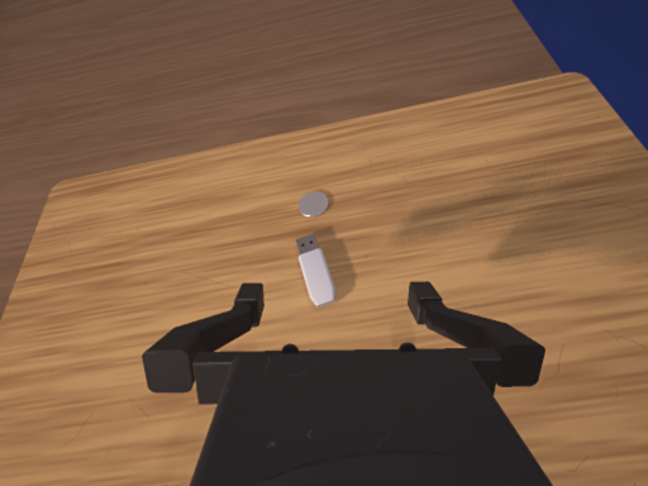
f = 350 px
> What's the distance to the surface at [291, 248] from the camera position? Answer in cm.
21.5 centimetres
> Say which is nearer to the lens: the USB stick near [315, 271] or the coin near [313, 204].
the USB stick
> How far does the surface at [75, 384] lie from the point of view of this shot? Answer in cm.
19.5 centimetres
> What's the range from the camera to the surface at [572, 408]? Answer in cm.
15.0 centimetres
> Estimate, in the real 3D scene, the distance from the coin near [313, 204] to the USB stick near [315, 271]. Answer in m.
0.051 metres
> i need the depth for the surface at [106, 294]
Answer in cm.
22.2 centimetres
